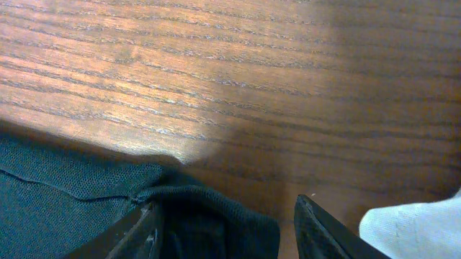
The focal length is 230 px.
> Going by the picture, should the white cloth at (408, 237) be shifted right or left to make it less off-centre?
Left.
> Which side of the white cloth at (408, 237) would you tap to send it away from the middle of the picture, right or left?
Left.
